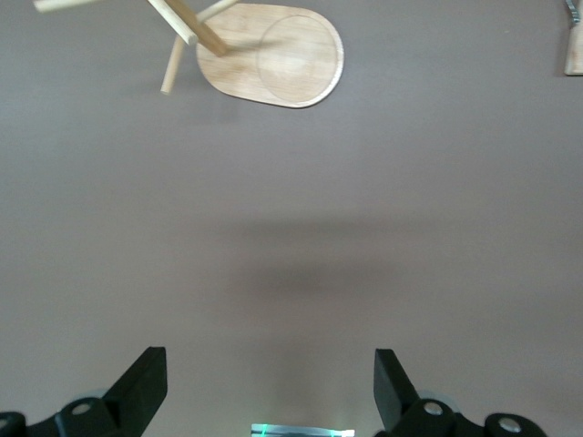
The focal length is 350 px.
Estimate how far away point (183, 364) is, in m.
0.670
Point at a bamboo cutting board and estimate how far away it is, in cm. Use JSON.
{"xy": [284, 58], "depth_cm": 52.1}
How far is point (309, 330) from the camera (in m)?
0.627
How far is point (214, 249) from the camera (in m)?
0.607
